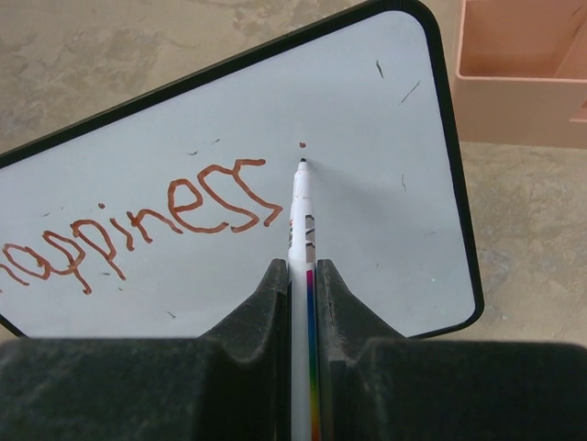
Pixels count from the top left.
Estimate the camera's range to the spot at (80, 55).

18.8 in

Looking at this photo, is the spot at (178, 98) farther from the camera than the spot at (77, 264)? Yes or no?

no

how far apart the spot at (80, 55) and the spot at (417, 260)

18.2 in

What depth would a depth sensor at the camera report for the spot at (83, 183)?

7.9 in

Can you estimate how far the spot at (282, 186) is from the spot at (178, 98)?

2.4 in

